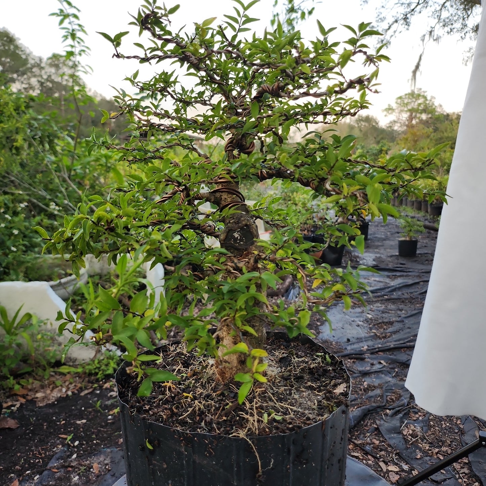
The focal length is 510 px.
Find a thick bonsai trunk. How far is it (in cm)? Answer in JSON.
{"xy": [241, 251], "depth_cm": 69.7}
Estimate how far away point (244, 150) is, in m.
0.67
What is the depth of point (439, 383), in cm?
91.2
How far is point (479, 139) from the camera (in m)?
0.83
